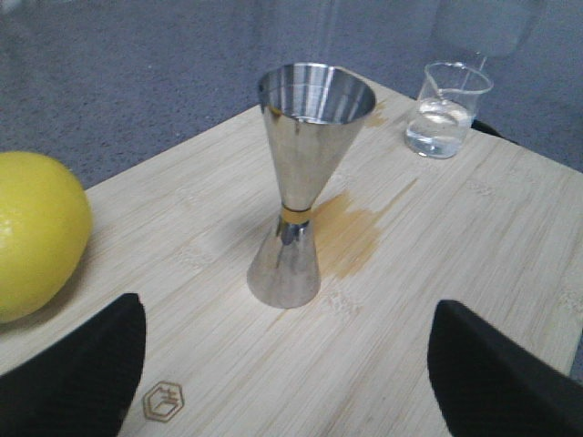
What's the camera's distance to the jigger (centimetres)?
18.8
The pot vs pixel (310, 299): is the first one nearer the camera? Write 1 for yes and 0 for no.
pot not visible
